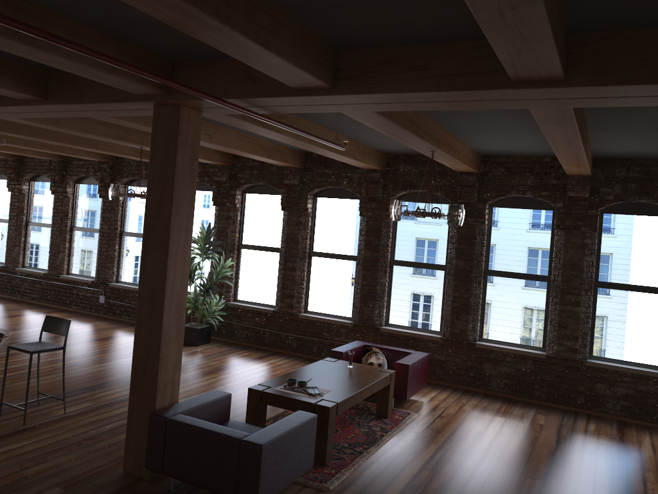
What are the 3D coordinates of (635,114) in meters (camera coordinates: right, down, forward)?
(2.70, -0.94, 5.02)

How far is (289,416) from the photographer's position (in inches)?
185

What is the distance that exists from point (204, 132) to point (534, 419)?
5.49 metres

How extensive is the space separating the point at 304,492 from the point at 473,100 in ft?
11.0

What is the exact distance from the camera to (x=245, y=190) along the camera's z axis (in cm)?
1031

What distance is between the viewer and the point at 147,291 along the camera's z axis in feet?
15.5

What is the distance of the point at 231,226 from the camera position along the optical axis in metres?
10.3

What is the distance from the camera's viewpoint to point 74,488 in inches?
174

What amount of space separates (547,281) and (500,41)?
599cm

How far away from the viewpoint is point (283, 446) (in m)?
4.32

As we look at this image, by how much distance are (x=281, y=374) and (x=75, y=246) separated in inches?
253

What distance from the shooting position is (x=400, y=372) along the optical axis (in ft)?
22.8

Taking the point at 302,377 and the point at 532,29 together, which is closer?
the point at 532,29

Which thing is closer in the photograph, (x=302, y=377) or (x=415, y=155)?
(x=302, y=377)

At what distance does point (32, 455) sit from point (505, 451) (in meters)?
4.53

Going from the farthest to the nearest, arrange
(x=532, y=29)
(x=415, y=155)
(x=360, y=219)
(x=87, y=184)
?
(x=87, y=184) > (x=360, y=219) > (x=415, y=155) > (x=532, y=29)

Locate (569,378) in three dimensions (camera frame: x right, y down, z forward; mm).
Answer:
(3226, 2120, 7651)

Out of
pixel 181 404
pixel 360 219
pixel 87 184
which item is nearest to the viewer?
pixel 181 404

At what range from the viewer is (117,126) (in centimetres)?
782

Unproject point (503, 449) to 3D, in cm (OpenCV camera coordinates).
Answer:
(183, 240, 597)

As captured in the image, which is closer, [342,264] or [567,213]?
[567,213]

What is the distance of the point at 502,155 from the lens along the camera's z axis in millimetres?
8066

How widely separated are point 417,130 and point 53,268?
383 inches
